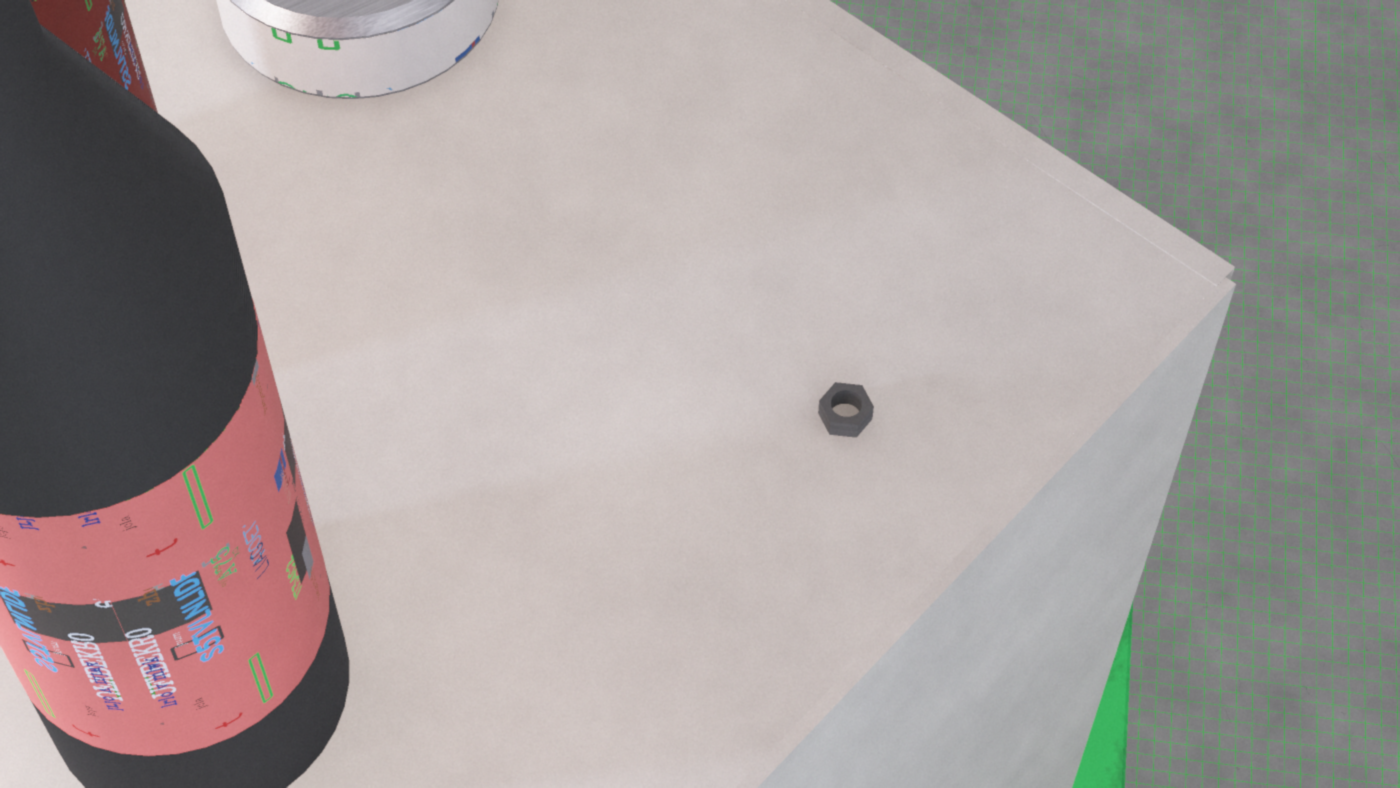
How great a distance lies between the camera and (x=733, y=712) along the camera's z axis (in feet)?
1.972

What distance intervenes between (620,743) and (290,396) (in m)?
0.138

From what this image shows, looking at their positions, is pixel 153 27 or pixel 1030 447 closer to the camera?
pixel 1030 447

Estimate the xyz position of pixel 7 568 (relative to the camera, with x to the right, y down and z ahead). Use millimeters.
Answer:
(-139, 35, 480)

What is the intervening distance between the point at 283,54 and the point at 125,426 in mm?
271

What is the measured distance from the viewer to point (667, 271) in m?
0.675

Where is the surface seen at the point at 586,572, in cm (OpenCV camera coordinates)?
(-3.0, 4.6, 62.3)

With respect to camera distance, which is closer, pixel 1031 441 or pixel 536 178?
pixel 1031 441

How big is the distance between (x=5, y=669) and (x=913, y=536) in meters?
0.235

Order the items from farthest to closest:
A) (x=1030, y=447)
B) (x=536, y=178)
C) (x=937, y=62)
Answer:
(x=937, y=62), (x=536, y=178), (x=1030, y=447)

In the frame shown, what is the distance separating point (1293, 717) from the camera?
2027 mm

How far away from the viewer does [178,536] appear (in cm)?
48.0

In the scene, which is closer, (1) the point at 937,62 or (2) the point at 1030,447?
(2) the point at 1030,447

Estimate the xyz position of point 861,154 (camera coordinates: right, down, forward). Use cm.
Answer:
(4.7, -7.0, 69.8)

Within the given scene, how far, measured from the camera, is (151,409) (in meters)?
0.444

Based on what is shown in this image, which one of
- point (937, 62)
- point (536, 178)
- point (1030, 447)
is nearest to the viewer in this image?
point (1030, 447)

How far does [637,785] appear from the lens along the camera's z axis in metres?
0.590

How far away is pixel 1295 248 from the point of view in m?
2.293

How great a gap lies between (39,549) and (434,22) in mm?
264

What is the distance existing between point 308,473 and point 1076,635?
0.281 metres

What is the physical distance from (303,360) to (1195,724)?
58.71 inches

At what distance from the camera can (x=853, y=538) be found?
62.8 cm

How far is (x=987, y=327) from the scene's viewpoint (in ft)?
2.180
